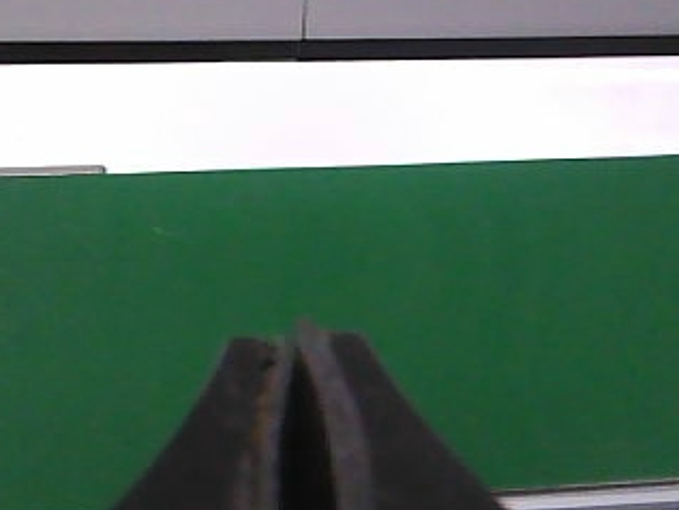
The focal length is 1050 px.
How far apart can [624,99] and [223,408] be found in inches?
20.59

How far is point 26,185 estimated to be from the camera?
0.391 meters

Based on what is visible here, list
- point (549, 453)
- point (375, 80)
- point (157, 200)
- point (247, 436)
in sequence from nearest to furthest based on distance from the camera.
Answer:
point (247, 436), point (549, 453), point (157, 200), point (375, 80)

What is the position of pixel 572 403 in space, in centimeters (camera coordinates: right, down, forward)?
(7.3, 4.6, 33.9)

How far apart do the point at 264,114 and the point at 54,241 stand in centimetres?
20.0

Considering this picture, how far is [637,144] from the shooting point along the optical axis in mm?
556

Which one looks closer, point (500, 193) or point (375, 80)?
point (500, 193)

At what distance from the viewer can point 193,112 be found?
546 mm

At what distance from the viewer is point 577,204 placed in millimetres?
409

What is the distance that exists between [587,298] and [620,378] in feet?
0.115

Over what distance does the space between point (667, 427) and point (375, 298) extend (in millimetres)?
100

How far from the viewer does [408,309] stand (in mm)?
363

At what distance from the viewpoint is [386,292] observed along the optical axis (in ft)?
1.207

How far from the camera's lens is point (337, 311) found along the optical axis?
360mm

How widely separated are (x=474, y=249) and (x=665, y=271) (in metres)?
0.068

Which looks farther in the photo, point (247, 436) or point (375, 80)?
point (375, 80)

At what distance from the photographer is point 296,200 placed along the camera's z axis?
399mm

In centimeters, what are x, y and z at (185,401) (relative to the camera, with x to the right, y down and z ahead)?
(-4.8, 4.5, 32.8)

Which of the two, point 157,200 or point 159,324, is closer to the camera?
point 159,324

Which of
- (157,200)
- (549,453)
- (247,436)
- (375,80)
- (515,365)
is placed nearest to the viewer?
(247,436)

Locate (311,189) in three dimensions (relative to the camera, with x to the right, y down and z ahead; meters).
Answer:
(-0.011, -0.025, 0.403)

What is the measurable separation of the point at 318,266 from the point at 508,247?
0.071m

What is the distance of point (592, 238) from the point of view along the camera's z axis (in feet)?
1.297
